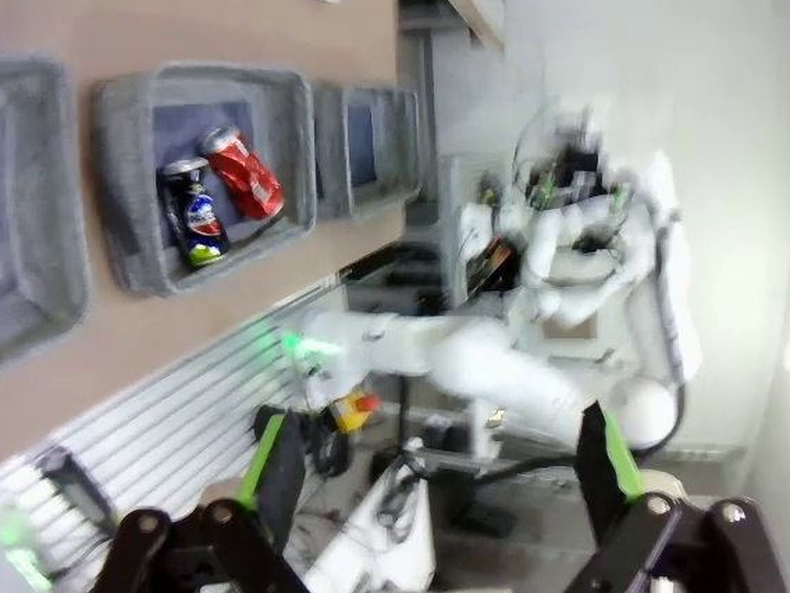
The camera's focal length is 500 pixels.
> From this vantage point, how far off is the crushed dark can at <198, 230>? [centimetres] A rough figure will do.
51 cm.
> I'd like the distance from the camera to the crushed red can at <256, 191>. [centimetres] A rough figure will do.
59 cm.
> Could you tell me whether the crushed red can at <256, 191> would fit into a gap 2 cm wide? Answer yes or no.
No.
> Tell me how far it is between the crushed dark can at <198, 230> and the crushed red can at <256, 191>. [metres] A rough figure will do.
0.11 m.
